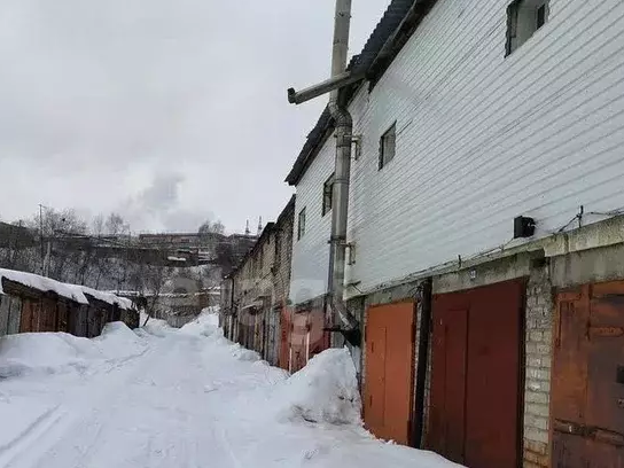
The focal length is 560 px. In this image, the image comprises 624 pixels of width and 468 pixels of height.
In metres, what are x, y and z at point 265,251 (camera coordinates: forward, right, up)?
(26.72, -2.30, -0.94)

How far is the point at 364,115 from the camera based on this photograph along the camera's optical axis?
1264 cm

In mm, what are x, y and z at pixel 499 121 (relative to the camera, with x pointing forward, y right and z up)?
(7258, 2234, 1318)

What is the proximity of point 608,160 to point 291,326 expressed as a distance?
520 inches

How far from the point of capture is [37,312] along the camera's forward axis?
20734 mm

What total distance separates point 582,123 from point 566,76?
629 mm

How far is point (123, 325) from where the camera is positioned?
3121 cm

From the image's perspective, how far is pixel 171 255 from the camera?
5929 centimetres

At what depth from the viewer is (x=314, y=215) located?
16.5m

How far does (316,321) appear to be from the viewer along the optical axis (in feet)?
48.2

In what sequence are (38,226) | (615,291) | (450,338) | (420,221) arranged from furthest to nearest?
(38,226) → (420,221) → (450,338) → (615,291)

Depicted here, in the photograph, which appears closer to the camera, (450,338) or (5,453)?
(5,453)

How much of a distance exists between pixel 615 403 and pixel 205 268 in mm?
70004

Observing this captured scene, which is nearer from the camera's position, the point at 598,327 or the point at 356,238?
the point at 598,327

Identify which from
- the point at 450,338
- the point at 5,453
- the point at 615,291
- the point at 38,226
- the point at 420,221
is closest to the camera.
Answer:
the point at 615,291

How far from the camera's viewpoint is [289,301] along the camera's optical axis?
1872cm

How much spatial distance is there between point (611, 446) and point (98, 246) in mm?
53319

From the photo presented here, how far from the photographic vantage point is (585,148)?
5.66 metres

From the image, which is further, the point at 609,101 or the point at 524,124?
the point at 524,124

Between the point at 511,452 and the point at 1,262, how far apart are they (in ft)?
142

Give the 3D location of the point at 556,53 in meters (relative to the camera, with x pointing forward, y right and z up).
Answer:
(6.32, 2.48, 1.81)

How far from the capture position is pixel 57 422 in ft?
27.0

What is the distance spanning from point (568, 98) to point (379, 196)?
535 centimetres
